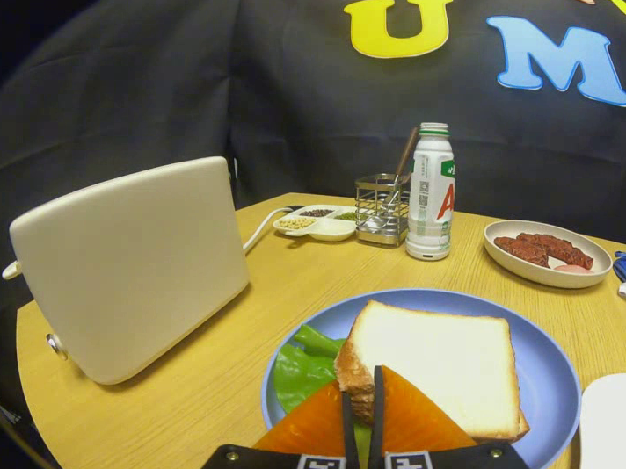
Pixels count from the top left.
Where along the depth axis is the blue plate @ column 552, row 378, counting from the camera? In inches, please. About 4.6 inches
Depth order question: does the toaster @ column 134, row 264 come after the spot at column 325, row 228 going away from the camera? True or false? False
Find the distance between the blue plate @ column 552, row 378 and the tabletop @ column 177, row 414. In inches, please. About 10.7 inches
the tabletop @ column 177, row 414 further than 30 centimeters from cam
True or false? False
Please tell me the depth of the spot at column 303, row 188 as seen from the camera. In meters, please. About 0.892 meters
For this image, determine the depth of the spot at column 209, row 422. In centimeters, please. About 15.1 centimeters
